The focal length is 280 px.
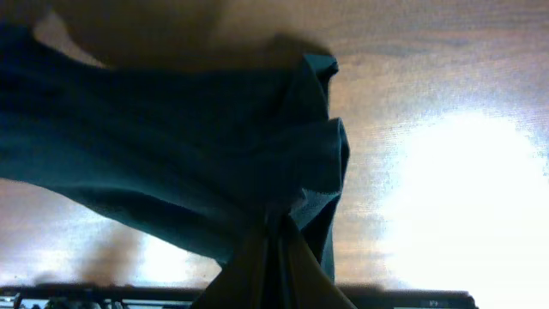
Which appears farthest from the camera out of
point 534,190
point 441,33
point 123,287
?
point 123,287

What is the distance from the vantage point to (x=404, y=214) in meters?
0.34

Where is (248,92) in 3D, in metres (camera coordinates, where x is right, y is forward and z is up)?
(-0.027, 0.316, 0.069)

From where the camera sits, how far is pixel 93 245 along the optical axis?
480 mm

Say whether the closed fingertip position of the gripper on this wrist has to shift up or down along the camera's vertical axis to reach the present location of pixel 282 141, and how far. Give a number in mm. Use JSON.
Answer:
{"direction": "up", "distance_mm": 49}

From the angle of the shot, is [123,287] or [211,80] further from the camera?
[123,287]

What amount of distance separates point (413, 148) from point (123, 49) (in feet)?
1.19

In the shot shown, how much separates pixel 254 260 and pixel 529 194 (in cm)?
37.0

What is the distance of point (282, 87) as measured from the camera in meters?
0.31

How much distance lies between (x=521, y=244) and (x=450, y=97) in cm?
20.2

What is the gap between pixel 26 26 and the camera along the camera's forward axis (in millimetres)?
353

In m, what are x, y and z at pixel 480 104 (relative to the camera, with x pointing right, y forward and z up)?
(0.212, 0.280, 0.050)

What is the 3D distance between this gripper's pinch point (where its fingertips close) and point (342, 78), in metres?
0.25

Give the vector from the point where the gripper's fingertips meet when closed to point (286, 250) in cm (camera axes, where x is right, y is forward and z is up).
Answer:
(0.4, -2.1, 0.9)

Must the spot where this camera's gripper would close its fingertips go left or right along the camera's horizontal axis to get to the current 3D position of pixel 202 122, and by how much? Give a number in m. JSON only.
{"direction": "left", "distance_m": 0.083}

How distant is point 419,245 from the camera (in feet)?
1.15

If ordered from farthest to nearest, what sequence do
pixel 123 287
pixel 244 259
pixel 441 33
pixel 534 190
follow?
pixel 123 287, pixel 534 190, pixel 441 33, pixel 244 259

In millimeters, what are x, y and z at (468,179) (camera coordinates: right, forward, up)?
(221, 310, -30)

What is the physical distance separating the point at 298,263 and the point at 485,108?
30.9cm

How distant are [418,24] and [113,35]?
340mm

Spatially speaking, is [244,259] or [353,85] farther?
[353,85]

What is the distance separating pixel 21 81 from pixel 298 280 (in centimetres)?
44.7

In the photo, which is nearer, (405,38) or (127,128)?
(405,38)

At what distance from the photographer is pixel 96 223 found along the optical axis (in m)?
0.46

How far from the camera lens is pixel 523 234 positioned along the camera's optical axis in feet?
1.05

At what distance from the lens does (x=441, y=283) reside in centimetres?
36.6

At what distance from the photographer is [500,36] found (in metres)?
0.26
